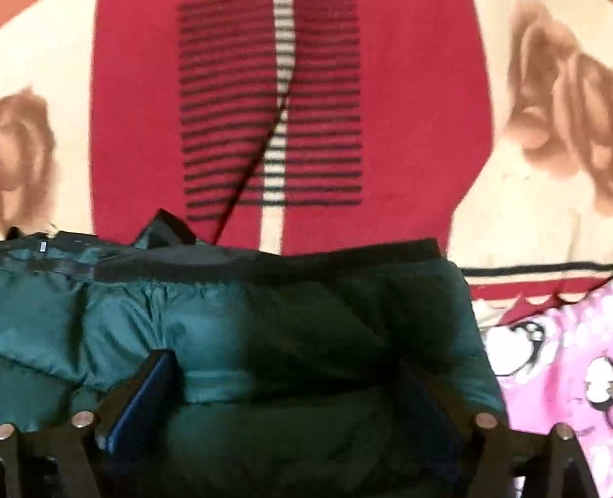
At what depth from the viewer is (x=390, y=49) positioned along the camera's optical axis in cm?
15.1

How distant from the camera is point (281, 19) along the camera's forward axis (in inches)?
5.72

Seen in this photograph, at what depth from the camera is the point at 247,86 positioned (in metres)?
0.156

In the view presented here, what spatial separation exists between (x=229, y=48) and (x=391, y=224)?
14.0cm

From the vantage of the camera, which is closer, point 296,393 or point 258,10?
point 296,393

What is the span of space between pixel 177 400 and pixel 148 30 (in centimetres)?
20.9

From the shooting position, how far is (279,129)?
6.48 inches

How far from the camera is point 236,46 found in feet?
0.488

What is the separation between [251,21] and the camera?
0.144 m

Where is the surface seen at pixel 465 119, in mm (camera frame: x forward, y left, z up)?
(160, -97, 80)

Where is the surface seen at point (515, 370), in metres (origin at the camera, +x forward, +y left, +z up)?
(0.154, -0.136, -0.074)

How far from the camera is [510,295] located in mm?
181

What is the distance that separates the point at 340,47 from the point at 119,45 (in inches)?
5.55

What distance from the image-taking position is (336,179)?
17.0 centimetres

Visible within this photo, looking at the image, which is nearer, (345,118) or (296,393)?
(296,393)

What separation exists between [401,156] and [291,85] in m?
0.074
